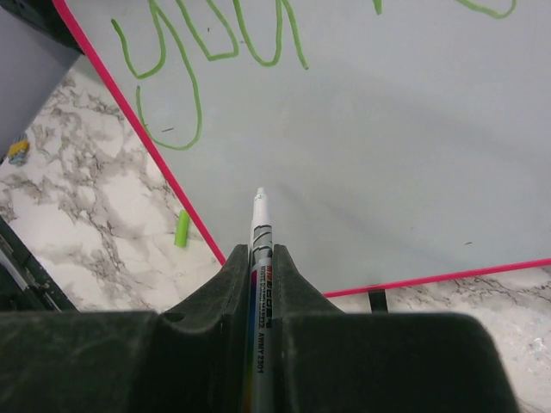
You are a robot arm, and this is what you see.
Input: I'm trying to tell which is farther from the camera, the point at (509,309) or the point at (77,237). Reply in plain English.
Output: For the point at (509,309) versus the point at (77,237), the deeper object is the point at (77,237).
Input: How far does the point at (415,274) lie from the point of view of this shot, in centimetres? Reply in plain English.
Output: The distance from the camera to the point at (415,274) is 27.0 centimetres.
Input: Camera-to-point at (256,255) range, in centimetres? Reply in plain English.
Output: The point at (256,255) is at a depth of 13.0 centimetres.
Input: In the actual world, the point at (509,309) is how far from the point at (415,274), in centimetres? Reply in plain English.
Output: Straight-line distance, the point at (509,309) to the point at (415,274): 7.5 centimetres.
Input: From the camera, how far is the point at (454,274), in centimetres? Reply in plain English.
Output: Seen from the camera, the point at (454,274) lies at a depth of 26.7 centimetres.
